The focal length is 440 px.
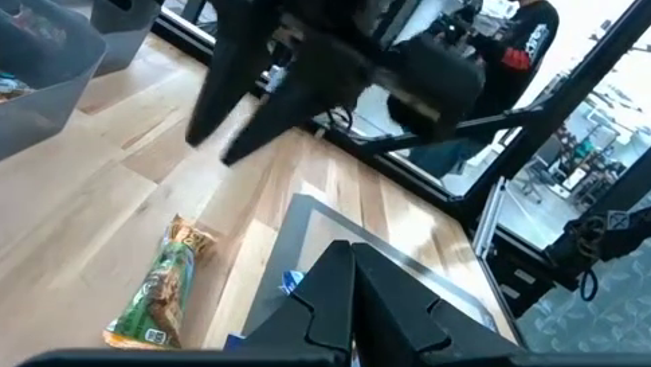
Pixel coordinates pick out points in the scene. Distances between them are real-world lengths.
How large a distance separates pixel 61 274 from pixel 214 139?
293 millimetres

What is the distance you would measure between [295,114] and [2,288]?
0.611 ft

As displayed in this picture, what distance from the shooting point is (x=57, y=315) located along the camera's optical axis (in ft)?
0.776

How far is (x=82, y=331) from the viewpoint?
0.780 ft

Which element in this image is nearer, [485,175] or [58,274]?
[58,274]

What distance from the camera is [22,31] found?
36.4cm

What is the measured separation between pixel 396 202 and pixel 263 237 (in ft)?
1.187

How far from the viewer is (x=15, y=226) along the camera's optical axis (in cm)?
26.8

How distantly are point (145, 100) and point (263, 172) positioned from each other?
0.541ft

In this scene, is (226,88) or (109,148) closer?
(226,88)

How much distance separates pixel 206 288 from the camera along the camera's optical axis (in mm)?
319

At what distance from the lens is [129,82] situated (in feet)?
1.730

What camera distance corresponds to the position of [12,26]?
36.2cm

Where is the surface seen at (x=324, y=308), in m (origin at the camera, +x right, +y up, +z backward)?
(0.000, -0.020, -0.069)

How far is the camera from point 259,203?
1.536ft

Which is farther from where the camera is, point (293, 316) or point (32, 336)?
point (32, 336)

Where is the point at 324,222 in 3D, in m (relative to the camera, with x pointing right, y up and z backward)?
(-0.002, -0.046, -0.519)
